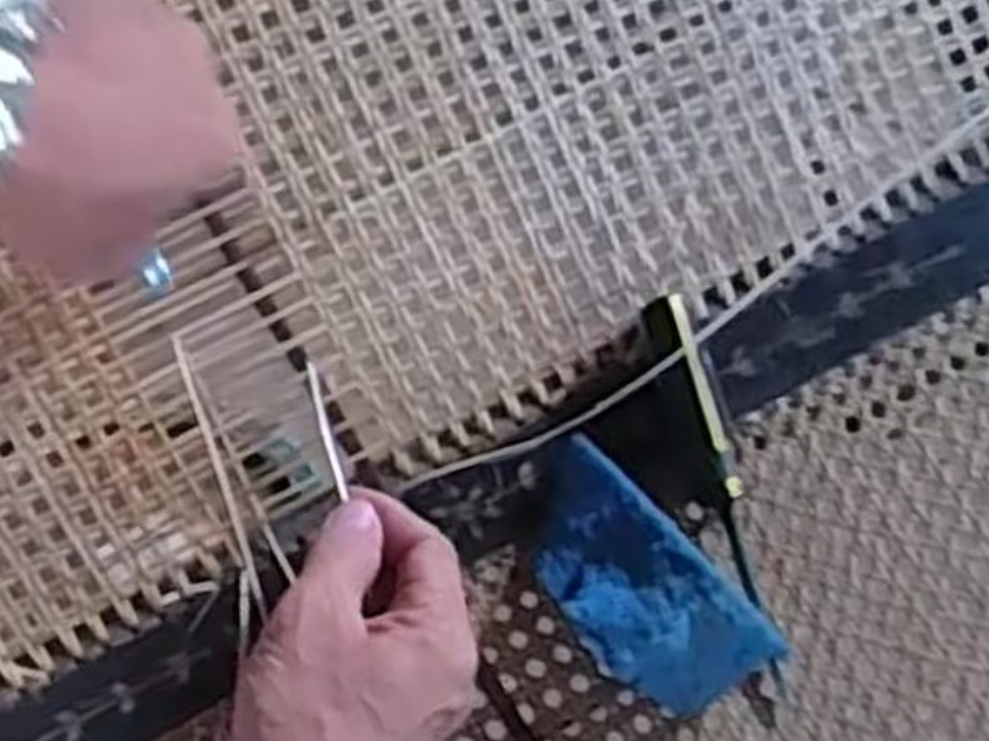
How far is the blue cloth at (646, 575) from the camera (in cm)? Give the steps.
Endpoints: (546, 456), (760, 673)
True span: about 11.3 cm
Span in the image = sqrt((760 - 546)^2 + (673 - 456)^2) = 305 px
Focal length: about 1320 px
Depth = focal length * true span / span in the image = 1320 * 11.3 / 305 = 48.9 cm
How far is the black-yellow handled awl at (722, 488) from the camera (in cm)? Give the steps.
Endpoints: (654, 298), (774, 725)
True span: about 17.3 cm
Span in the image = sqrt((774 - 654)^2 + (725 - 298)^2) = 444 px
Depth = focal length * true span / span in the image = 1320 * 17.3 / 444 = 51.4 cm
